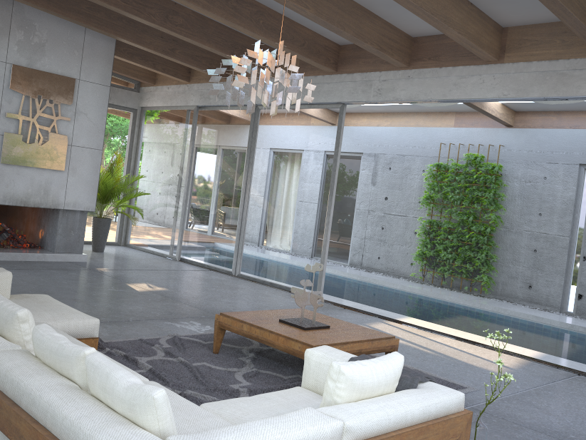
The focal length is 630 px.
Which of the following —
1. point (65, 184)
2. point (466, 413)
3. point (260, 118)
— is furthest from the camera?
point (260, 118)

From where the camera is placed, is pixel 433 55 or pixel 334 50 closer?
pixel 433 55

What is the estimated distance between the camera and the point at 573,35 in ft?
21.1

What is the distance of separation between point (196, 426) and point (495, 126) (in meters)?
10.1

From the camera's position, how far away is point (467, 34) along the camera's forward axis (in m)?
6.48

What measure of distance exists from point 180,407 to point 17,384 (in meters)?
0.80

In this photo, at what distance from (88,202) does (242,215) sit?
2.37 m

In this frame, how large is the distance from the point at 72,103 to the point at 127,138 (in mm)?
3133

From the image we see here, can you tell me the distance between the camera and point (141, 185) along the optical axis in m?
12.0

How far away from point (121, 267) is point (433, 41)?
543cm

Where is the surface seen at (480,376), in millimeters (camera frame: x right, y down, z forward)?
(1665, 1387, 5700)

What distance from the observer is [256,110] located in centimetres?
998

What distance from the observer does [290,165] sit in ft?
30.8

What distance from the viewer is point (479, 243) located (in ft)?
37.7

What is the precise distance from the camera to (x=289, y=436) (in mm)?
2346

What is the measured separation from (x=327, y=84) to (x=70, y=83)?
3696mm

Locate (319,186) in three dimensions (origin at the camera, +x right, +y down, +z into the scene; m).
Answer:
(0.37, -0.48, 8.96)

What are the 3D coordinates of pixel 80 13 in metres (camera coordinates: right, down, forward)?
(-2.86, -2.78, 8.35)

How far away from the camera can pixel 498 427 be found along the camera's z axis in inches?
172

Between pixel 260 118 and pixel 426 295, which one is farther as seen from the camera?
pixel 426 295

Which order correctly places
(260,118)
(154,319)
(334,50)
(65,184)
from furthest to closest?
(260,118)
(65,184)
(334,50)
(154,319)

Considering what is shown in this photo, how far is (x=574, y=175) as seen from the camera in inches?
417
